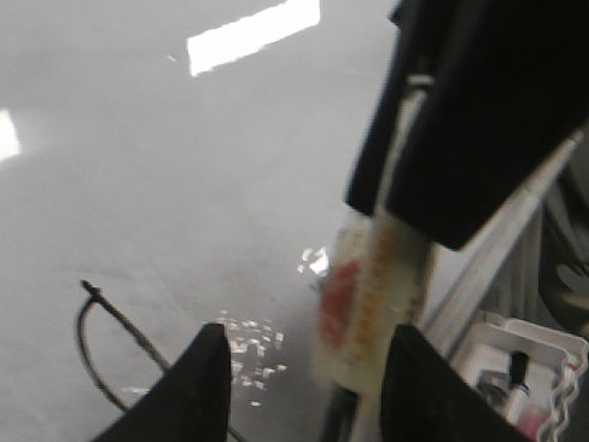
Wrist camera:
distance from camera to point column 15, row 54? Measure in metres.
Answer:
0.264 m
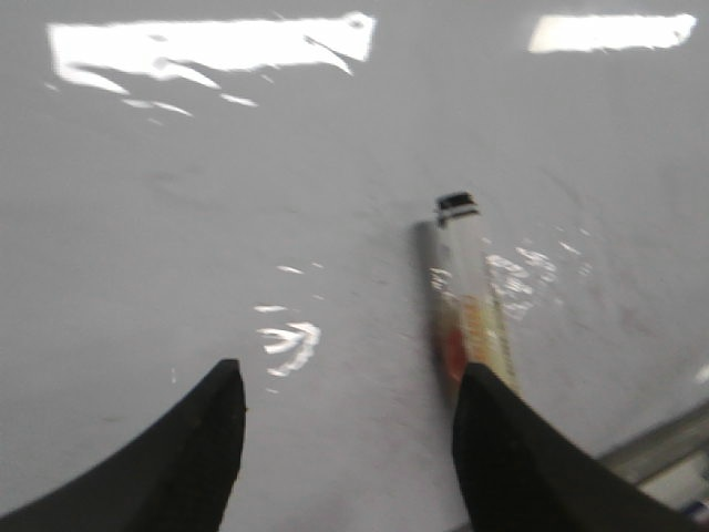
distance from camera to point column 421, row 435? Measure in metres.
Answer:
0.196 m
